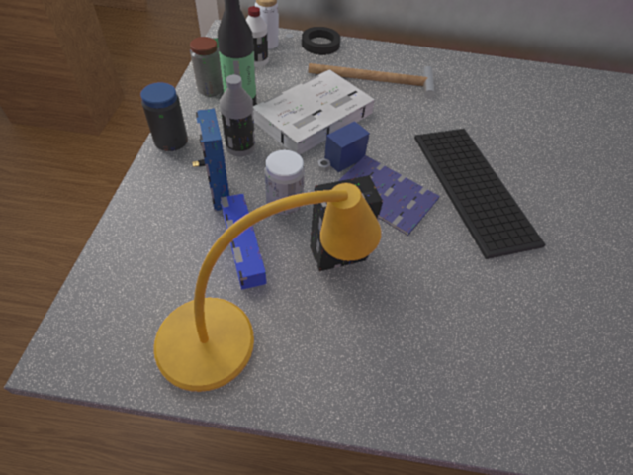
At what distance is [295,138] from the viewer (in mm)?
970

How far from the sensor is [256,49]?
3.799ft

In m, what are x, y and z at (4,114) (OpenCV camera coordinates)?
(-1.555, -0.614, 2.199)

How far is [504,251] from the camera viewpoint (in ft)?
2.79

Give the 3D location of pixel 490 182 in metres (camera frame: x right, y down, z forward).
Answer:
(0.376, -0.119, 0.957)

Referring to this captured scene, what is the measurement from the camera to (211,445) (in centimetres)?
134.7

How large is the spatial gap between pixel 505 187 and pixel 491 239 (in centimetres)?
16.3

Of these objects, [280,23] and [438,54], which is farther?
[280,23]

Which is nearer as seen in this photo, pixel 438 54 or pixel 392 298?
pixel 392 298

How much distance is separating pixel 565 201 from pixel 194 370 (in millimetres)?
831

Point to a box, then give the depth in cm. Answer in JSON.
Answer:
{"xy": [312, 111], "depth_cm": 102.9}

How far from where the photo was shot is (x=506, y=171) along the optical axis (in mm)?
1005

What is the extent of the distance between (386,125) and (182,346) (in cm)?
70.3

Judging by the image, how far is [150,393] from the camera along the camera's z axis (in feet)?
2.18

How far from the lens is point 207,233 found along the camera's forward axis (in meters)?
0.85

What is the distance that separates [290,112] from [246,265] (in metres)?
0.43

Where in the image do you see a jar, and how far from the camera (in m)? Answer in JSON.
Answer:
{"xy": [284, 177], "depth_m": 0.804}

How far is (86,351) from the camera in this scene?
69.8cm

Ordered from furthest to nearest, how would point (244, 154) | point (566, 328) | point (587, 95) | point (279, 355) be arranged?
point (587, 95)
point (244, 154)
point (566, 328)
point (279, 355)
